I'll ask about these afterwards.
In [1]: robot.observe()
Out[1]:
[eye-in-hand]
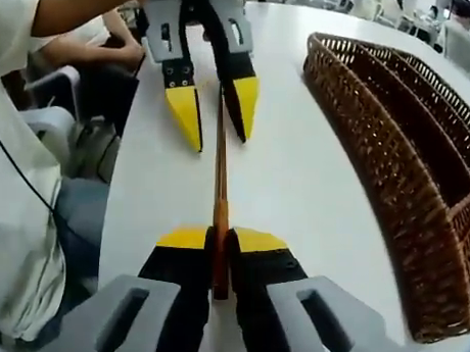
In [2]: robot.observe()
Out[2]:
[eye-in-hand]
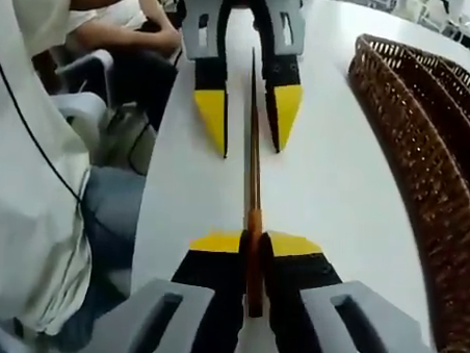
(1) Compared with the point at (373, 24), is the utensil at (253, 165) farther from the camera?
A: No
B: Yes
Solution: A
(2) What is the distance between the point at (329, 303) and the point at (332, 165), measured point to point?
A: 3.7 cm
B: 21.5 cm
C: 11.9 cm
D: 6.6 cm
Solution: C
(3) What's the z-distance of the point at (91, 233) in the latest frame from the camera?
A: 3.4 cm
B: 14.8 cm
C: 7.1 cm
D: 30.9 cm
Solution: D
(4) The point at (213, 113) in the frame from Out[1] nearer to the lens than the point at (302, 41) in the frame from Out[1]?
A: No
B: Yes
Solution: B
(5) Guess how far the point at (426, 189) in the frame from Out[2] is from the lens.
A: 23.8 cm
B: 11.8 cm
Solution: B
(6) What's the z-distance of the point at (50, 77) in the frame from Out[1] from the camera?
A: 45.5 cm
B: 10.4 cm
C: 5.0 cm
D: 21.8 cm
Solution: A
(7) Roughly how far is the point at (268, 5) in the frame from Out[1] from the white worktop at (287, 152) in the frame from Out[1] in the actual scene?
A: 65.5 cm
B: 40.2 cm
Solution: A
